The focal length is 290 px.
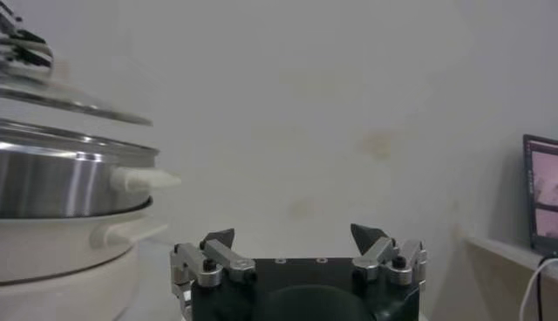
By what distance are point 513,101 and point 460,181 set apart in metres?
0.244

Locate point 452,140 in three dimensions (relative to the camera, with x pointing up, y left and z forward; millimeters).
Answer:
(62, -422, 705)

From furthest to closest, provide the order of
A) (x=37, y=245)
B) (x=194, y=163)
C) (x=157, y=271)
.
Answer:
(x=194, y=163) > (x=157, y=271) > (x=37, y=245)

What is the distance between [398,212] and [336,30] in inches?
18.24

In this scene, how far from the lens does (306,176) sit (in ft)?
2.241

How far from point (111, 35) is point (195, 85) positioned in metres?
0.237

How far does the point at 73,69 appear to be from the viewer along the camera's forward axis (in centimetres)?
67.3

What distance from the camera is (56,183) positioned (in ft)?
0.854

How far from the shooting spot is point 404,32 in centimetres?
69.5

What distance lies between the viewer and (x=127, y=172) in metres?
0.306

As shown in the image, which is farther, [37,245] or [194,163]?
[194,163]

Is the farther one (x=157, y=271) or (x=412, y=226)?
(x=412, y=226)

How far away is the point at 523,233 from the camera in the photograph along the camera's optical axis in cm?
71.3

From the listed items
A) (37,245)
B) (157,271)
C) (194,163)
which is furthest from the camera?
(194,163)

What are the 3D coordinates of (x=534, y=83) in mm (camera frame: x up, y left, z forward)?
(207, -638, 715)

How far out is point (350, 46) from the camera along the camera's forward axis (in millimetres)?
687

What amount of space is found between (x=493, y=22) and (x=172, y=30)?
2.576 feet

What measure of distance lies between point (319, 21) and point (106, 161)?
0.583 m

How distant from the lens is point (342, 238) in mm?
689

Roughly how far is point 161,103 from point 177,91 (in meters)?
0.046

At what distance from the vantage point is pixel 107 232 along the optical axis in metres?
0.297

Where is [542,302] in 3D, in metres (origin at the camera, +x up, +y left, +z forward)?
(-0.224, -0.430, 0.469)
